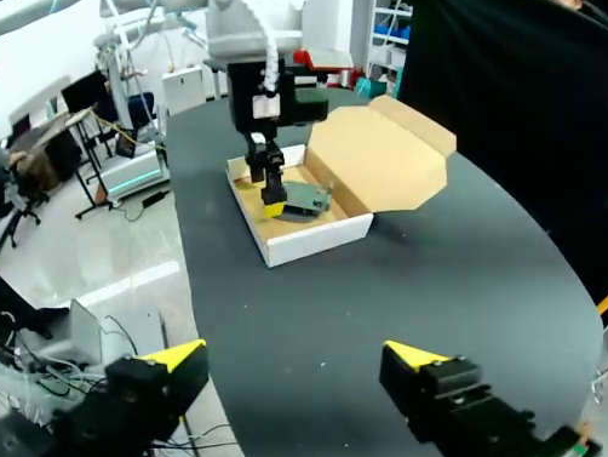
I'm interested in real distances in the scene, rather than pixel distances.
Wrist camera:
The direct distance between the point at column 465, row 104 and the point at column 149, row 312 works out to one hundred sixty centimetres.
The segment joining the point at column 73, row 255 and the point at column 241, row 141 has a length of one hundred fifty-eight centimetres.
Between the point at column 149, row 312 and the point at column 403, row 316, the nearer to the camera turns out to be the point at column 403, row 316.
Along the camera's viewing axis, the point at column 368, row 359 is twenty-two centimetres out.
In this image, the depth of the point at column 353, row 97 is roughly eighty-five centimetres.
The point at column 73, row 255 is farther from the camera than the point at column 241, row 141 by sixty-four centimetres.
